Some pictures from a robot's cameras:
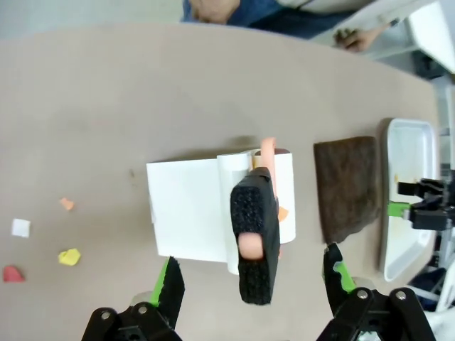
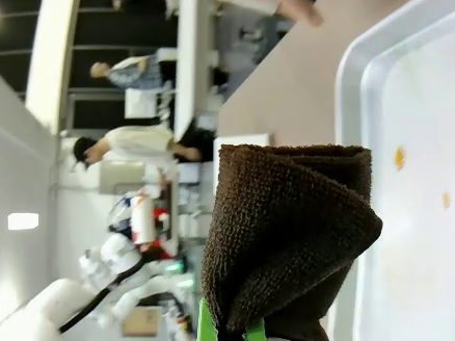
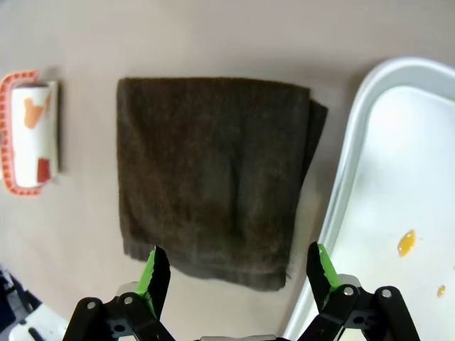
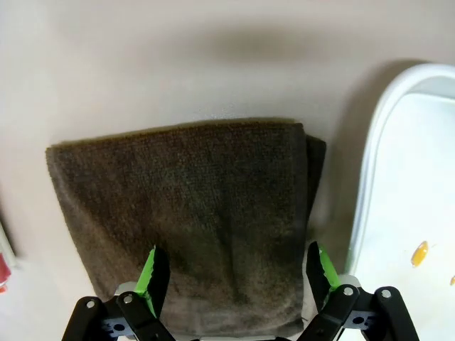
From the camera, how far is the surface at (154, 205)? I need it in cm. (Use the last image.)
14.2cm
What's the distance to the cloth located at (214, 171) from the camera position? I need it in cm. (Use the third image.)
19.0cm
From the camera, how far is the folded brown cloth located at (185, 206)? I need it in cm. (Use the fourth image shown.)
13.9cm
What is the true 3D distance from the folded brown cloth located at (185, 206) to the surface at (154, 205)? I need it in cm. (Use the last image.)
1.8cm
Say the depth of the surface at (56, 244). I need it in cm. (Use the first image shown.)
22.1cm
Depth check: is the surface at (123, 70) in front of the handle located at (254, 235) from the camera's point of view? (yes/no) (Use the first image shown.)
No
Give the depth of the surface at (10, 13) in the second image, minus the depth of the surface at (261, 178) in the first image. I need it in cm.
450.1cm
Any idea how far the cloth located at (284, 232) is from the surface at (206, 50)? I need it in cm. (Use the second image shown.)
196.6cm
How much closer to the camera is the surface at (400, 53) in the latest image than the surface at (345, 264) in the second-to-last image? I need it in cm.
7.1cm
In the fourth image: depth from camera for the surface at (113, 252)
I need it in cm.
15.7cm
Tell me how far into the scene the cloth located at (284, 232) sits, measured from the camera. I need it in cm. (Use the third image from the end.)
12.5cm
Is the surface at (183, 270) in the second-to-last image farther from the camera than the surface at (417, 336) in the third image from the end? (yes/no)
No
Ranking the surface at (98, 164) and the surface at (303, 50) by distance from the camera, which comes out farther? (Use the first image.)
The surface at (303, 50)
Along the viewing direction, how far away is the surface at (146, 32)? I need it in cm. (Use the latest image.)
11.9cm
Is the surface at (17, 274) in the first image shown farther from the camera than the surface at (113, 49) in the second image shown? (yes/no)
No
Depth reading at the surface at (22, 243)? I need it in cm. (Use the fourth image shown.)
17.9cm
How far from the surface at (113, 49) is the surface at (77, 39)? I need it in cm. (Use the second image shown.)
58.7cm
